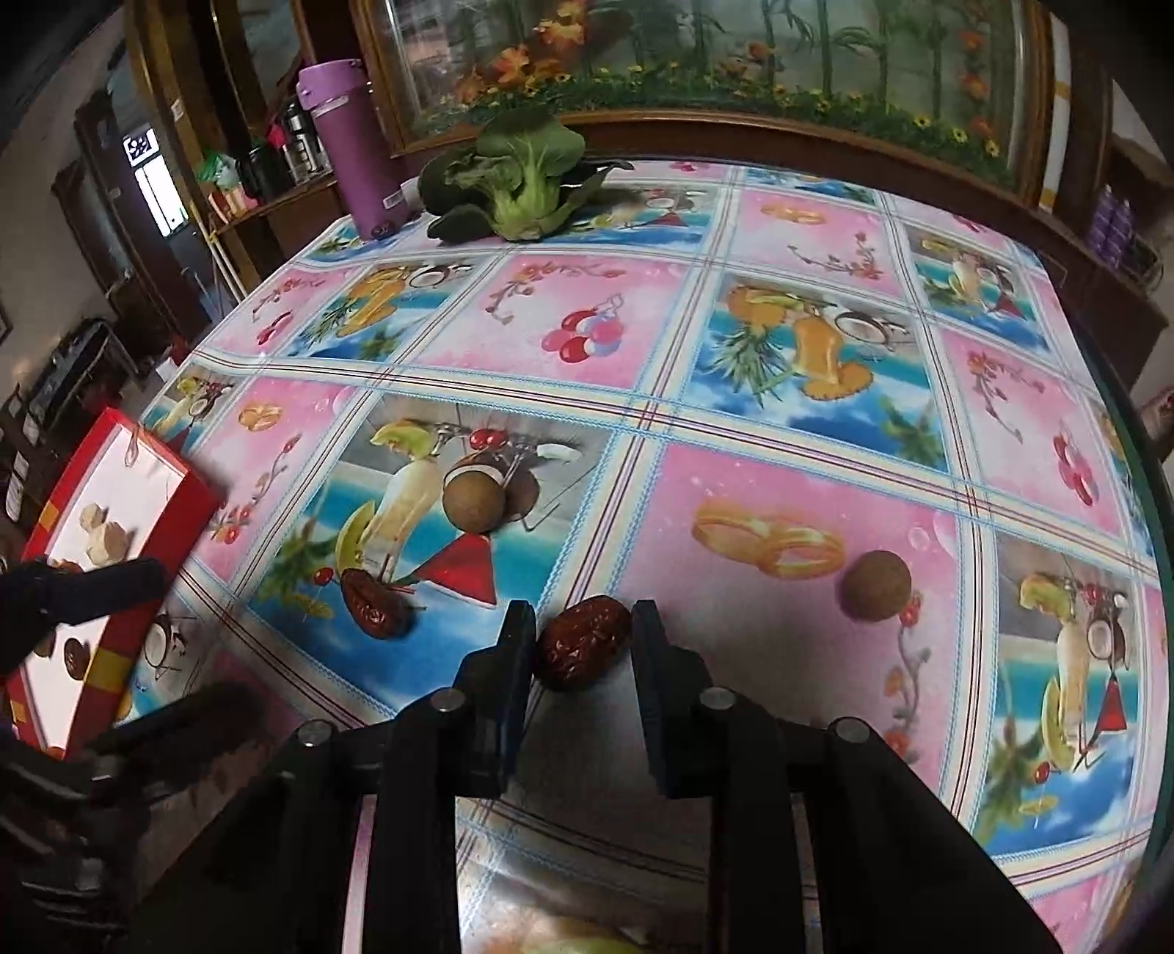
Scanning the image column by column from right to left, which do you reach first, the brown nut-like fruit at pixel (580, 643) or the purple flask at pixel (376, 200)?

the brown nut-like fruit

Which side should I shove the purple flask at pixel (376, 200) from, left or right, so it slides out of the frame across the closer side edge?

right

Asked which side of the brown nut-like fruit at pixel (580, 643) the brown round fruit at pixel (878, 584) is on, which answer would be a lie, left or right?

left

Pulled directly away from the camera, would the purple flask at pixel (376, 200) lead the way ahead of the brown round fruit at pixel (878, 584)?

yes

